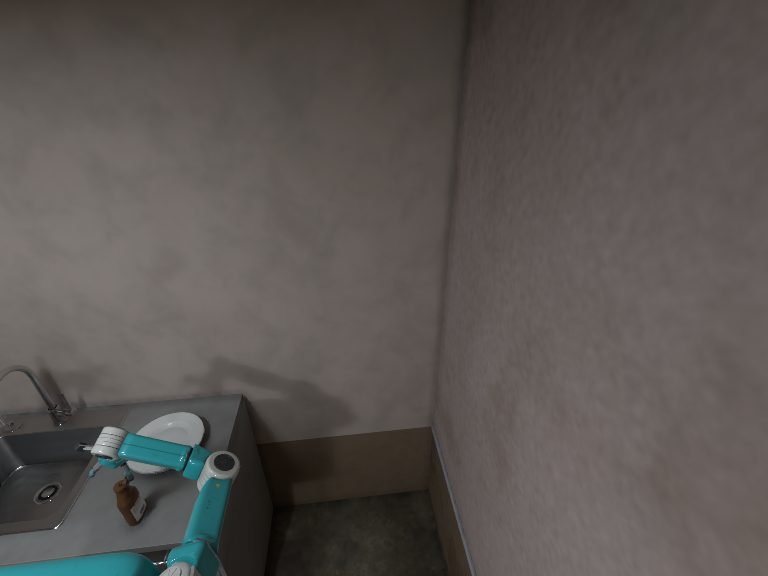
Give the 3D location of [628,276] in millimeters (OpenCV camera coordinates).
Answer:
(352, -17, 540)

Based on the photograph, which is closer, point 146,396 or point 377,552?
point 146,396

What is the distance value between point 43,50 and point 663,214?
1.496 metres

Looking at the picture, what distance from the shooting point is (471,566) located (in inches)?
54.81

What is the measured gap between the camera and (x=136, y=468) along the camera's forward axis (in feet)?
4.414

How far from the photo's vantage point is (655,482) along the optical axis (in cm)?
51.5

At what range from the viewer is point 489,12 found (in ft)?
3.116

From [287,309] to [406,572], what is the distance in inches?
58.06

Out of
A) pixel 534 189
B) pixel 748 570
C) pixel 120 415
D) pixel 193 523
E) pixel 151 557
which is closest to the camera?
pixel 748 570

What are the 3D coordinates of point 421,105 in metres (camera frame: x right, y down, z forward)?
(0.120, -0.583, 1.199)

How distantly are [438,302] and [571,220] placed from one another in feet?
3.097

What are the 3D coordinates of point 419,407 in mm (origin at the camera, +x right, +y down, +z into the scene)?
(179, 603, 1892)

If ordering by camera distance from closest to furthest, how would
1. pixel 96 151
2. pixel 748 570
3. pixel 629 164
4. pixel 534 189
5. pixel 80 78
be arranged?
pixel 748 570 → pixel 629 164 → pixel 534 189 → pixel 80 78 → pixel 96 151

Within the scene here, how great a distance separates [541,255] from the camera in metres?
0.775

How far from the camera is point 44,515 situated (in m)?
1.407

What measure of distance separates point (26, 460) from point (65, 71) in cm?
155.9

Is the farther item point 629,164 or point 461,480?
point 461,480

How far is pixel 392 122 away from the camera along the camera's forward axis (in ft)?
3.981

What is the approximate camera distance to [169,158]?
1189 mm

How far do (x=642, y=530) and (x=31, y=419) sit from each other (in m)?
2.141

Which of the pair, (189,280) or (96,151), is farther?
(189,280)

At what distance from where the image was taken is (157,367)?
1.583 metres

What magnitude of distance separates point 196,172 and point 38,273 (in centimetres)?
69.8
